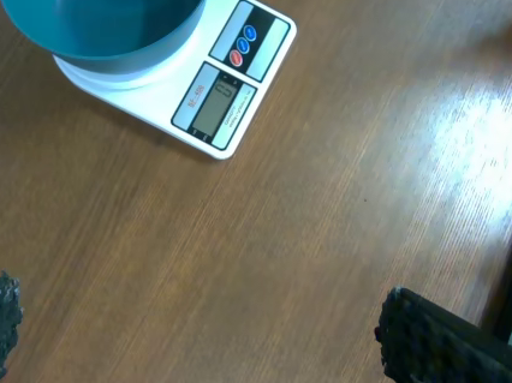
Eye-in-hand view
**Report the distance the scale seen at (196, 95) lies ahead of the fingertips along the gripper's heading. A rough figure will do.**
Around 0.28 metres

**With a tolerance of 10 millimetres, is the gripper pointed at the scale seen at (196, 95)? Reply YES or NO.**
NO

